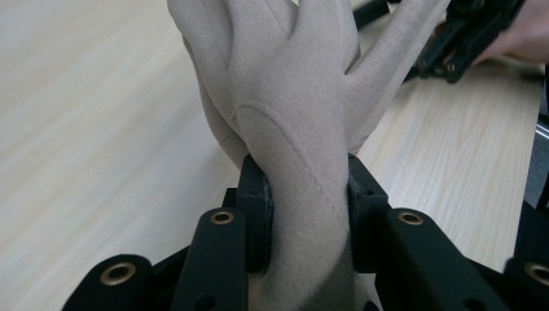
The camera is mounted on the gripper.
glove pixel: (294, 97)
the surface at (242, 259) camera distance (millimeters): 58
